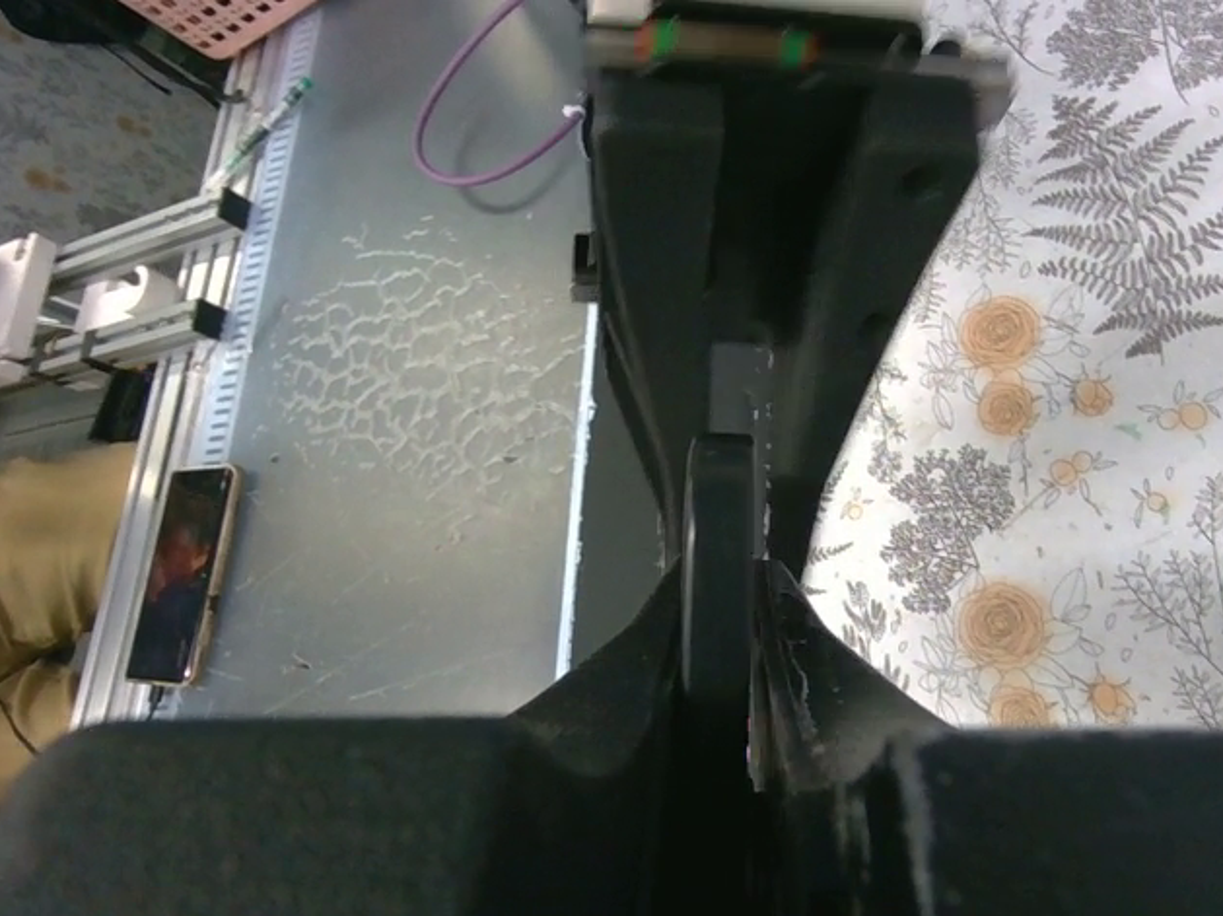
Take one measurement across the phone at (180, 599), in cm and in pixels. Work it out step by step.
Actual span ≈ 16.2 cm
Edge pixels: (161, 682), (211, 466)
Span in pixels = √((211 - 161)² + (682 - 466)²) = 222 px
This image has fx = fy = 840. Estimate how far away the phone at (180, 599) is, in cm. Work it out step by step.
Distance = focal length × actual span / span in pixels = 840 × 16.2 / 222 = 61.3 cm
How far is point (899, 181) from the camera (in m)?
0.150
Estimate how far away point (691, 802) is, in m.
0.096
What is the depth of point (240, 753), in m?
0.034
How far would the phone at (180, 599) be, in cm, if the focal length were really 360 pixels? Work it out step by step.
Distance = focal length × actual span / span in pixels = 360 × 16.2 / 222 = 26.3 cm
